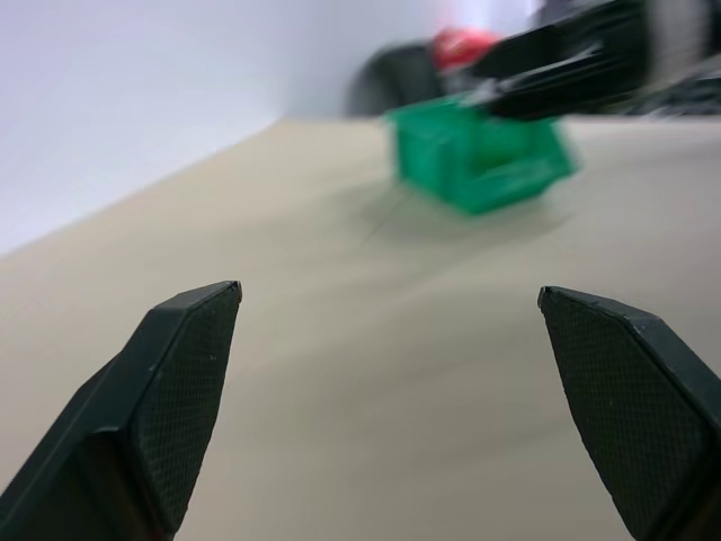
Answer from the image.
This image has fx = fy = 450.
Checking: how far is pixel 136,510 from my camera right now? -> About 0.061 m.
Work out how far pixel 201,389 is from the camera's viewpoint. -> Depth: 0.077 m.
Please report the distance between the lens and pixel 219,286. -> That's 0.095 m.
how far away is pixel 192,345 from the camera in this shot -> It's 0.073 m away.
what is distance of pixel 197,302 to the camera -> Approximately 0.080 m.
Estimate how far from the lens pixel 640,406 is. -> 0.067 m or so.
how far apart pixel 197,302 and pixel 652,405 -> It's about 0.075 m.
